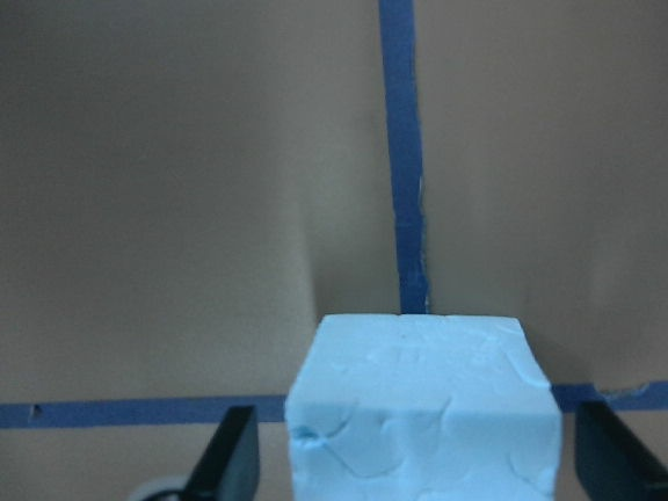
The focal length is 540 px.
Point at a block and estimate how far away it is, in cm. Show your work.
Pixel: (411, 407)
Edges: (285, 407), (557, 407)
Apparent size = 557 − 285 = 272 px
Real size ≈ 5.8 cm
Depth = focal length × real size / apparent size = 540 × 5.8 / 272 = 11.5 cm
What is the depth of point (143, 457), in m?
0.193
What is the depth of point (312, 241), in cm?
17.3
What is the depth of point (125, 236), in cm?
17.9
